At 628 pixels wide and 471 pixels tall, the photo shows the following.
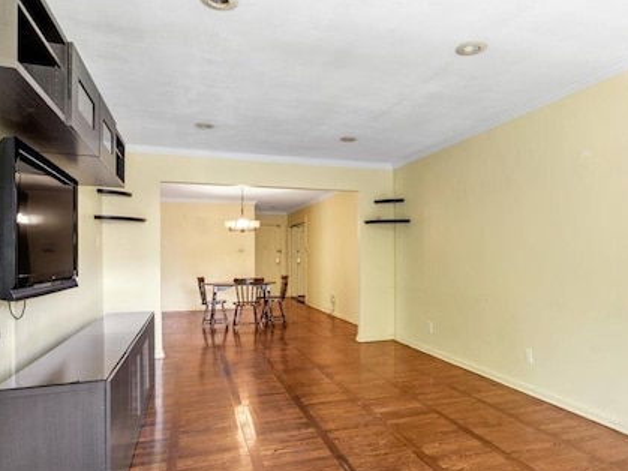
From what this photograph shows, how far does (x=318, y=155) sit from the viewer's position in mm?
5587

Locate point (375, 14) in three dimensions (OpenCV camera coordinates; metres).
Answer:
(0.33, -1.17, 2.35)

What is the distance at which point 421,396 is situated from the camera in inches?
143

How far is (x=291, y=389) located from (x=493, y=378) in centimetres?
195

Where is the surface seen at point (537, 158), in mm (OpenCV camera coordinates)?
(1917, -656, 3650)

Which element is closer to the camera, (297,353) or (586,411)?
(586,411)

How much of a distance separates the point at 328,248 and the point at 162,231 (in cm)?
381

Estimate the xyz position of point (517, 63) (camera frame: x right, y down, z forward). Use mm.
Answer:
(1377, -1150, 2913)

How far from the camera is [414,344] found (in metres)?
5.56

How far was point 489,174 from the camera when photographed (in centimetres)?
423

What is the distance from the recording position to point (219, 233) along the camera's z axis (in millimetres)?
10039

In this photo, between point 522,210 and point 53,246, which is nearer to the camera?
point 53,246

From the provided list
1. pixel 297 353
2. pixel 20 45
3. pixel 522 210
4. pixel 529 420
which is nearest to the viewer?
pixel 20 45

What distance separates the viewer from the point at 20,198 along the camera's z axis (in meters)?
2.25

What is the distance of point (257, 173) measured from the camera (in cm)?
554

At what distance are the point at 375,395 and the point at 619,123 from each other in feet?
9.19

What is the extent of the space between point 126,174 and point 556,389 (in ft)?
16.1

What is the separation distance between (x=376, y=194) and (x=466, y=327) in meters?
2.35

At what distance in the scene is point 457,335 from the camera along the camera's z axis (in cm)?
466

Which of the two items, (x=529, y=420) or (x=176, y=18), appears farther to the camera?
(x=529, y=420)

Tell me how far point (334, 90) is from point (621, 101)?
6.66ft

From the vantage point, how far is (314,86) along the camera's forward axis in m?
3.36

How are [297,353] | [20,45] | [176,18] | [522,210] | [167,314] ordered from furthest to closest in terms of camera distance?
[167,314]
[297,353]
[522,210]
[176,18]
[20,45]
